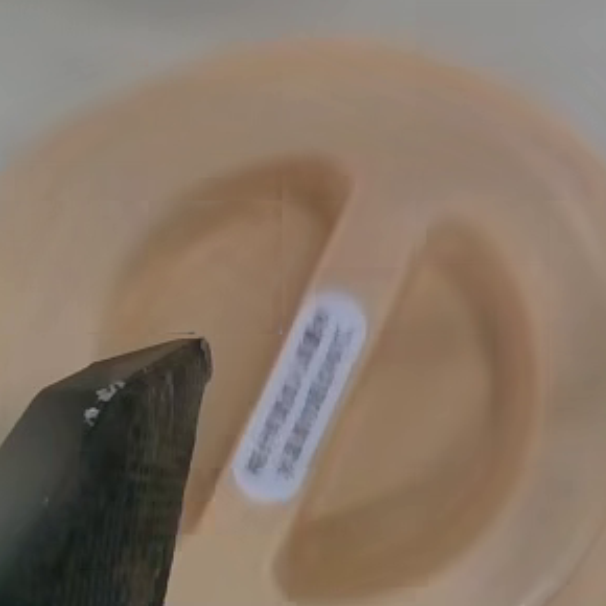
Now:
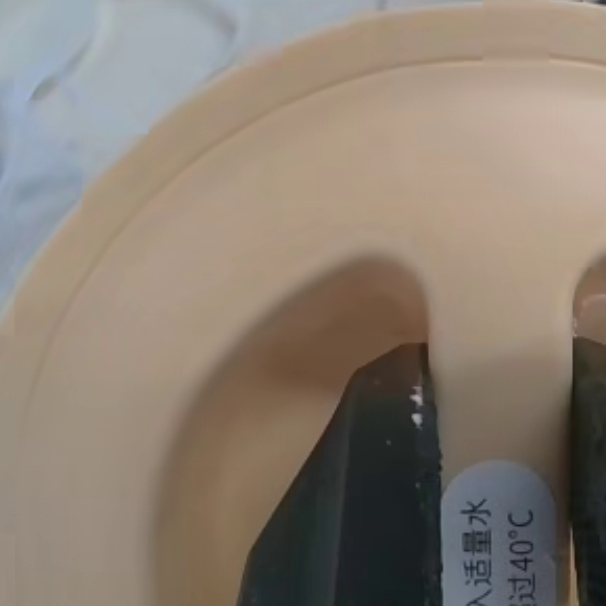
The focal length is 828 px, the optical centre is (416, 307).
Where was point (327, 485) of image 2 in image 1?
on the gripper
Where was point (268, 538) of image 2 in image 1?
on the gripper
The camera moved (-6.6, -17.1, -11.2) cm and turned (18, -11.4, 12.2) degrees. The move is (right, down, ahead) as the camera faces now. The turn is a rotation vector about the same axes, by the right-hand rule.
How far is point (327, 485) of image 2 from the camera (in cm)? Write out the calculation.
In image 1: it moves with the camera, so can't triangulate
Depth ≈ 7.1 cm
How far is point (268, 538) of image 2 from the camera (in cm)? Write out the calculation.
In image 1: it moves with the camera, so can't triangulate
Depth ≈ 6.8 cm
